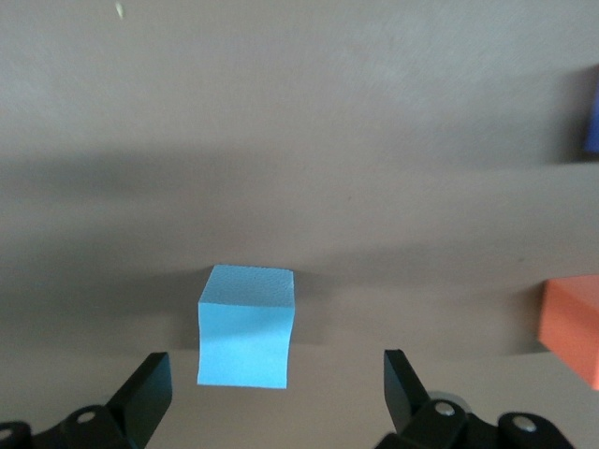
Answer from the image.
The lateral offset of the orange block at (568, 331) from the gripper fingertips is 21.3 centimeters to the right.
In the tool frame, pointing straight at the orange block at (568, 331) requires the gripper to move down.
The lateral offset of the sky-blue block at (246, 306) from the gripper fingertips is 2.2 centimeters to the left.
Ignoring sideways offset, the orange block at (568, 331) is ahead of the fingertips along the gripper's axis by 10.1 centimeters.
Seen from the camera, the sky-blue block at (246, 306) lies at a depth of 21.8 centimeters.
